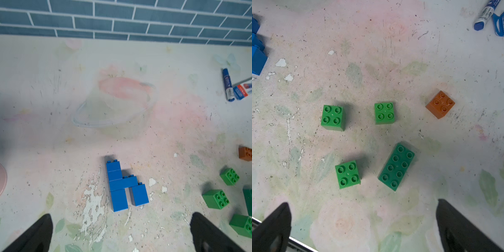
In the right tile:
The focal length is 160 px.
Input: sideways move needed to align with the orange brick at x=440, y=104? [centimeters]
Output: 13.3 centimeters to the right.
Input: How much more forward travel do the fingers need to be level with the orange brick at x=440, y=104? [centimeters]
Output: 18.2 centimeters.
